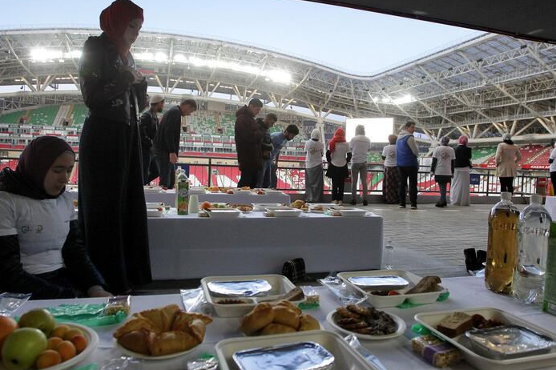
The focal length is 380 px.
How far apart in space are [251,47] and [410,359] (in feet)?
82.4

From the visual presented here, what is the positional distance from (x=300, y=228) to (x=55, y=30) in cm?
2356

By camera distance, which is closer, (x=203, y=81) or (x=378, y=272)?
(x=378, y=272)

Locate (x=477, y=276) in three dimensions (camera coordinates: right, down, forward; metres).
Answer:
(0.70, 0.32, 1.37)

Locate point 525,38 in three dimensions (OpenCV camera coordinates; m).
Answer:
(1.75, -1.04, 2.74)

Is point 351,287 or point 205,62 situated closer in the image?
point 351,287

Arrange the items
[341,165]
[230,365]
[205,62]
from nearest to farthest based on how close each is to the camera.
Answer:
[230,365] < [341,165] < [205,62]

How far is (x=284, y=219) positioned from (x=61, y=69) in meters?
26.0

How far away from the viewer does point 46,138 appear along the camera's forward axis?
4.54 ft

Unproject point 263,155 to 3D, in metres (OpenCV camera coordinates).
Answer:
(-0.20, -0.39, 5.14)

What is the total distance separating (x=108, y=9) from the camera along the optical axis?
6.06 ft

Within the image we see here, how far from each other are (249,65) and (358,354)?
26465 mm

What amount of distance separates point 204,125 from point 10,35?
42.1ft

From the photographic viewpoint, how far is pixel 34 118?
27636 mm

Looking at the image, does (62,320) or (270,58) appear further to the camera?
(270,58)

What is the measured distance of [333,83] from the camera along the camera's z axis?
1117 inches

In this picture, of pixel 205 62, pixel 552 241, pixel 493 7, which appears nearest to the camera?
pixel 552 241

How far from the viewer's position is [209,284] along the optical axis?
1087mm

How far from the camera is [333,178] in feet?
24.6

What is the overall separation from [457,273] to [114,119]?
2859 mm

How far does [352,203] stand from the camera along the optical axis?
8.39 meters

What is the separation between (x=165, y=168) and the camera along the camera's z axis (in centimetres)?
439

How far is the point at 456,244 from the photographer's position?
447 cm
